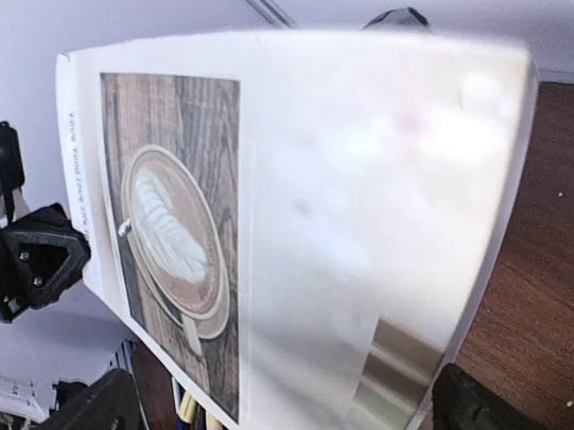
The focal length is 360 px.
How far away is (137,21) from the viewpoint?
519 mm

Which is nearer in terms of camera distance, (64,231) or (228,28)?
(64,231)

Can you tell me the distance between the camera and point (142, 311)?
0.549ft

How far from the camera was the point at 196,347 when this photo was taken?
5.41 inches

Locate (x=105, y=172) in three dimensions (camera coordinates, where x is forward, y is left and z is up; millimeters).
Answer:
(157, 87, 20)

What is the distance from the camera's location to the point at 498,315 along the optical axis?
258mm

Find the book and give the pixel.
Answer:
(336,213)

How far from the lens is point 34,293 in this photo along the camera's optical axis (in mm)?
214

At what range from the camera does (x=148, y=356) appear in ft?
1.974

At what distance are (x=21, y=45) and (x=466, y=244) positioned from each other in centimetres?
65.8

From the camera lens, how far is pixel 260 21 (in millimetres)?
628

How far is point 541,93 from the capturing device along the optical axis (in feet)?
1.020

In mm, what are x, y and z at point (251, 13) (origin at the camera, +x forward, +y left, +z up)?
(615, 66, 388)

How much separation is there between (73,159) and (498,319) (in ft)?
1.075

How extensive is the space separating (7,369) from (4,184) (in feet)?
2.119

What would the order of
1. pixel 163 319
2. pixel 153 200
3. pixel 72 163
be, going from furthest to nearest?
pixel 72 163 → pixel 163 319 → pixel 153 200

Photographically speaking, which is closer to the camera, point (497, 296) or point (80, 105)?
point (80, 105)
